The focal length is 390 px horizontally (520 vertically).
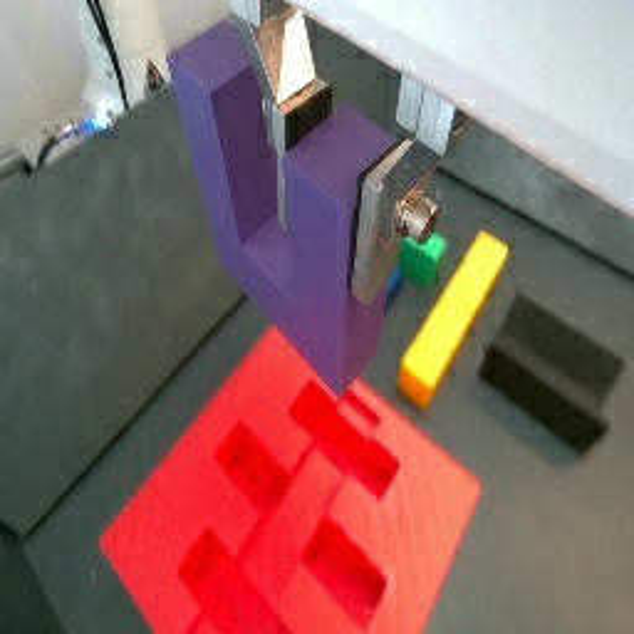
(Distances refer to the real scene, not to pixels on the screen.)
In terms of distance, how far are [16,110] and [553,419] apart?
958 mm

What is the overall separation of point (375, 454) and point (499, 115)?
318mm

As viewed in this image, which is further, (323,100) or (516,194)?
(516,194)

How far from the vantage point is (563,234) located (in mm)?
541

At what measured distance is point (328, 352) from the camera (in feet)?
0.590

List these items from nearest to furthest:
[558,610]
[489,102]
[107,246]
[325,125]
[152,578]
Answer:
1. [489,102]
2. [325,125]
3. [152,578]
4. [558,610]
5. [107,246]

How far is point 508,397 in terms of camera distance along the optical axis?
1.405 ft

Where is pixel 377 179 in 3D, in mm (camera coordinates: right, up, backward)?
(20, 30, -111)

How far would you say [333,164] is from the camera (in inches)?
5.00

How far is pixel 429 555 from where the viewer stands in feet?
1.001

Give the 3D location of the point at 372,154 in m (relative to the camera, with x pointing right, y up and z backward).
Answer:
(0.021, 0.041, -0.129)

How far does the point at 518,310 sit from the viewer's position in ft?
1.492

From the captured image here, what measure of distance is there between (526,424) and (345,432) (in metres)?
0.200

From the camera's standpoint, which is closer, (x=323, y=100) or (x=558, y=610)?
(x=323, y=100)

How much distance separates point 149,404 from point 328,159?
1.233 feet

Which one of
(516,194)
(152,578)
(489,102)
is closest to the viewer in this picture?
(489,102)

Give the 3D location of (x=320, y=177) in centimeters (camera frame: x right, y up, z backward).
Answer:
(0.4, 3.4, -12.5)

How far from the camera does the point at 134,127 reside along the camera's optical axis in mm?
424

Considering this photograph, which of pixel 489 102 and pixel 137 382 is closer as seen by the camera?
pixel 489 102

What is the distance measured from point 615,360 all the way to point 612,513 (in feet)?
0.394

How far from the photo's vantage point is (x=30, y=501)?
0.368 metres

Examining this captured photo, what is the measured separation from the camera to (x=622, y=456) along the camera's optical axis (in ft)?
1.293

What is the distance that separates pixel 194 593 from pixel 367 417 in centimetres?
19.3
